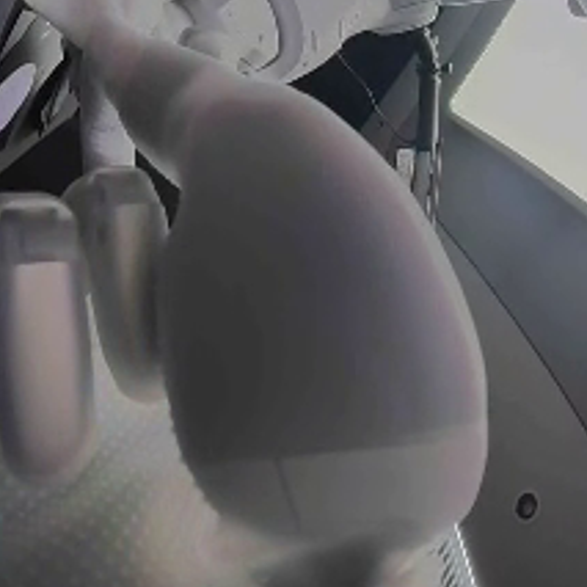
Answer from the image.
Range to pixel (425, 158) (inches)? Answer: Its depth is about 30.0in.
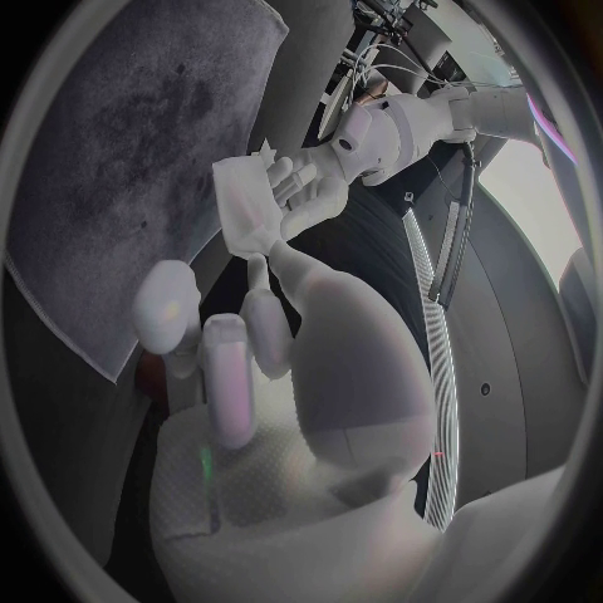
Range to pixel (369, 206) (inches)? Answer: Its depth is about 73.4in.
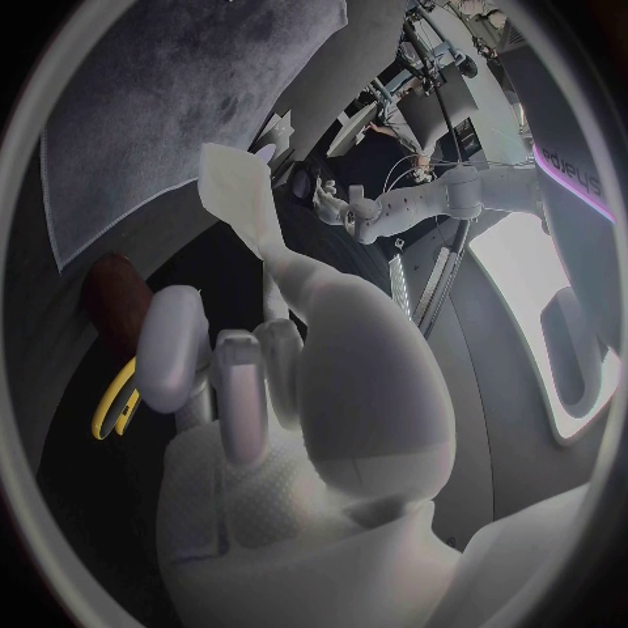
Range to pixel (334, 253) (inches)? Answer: Its depth is about 62.9in.
